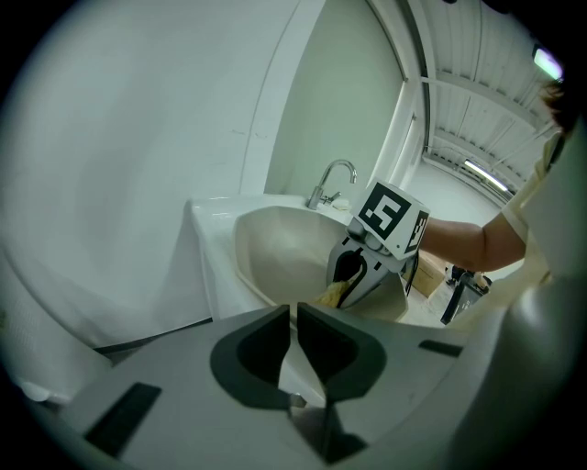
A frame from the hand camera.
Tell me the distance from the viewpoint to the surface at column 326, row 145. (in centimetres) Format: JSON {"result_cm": 74.4}
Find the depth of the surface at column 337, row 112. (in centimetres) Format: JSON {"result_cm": 64.6}
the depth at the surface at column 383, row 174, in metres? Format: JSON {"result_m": 1.480}
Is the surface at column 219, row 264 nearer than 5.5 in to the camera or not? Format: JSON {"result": false}
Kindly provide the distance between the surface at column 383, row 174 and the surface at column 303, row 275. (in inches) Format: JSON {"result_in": 72.2}
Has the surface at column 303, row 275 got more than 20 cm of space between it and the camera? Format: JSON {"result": true}
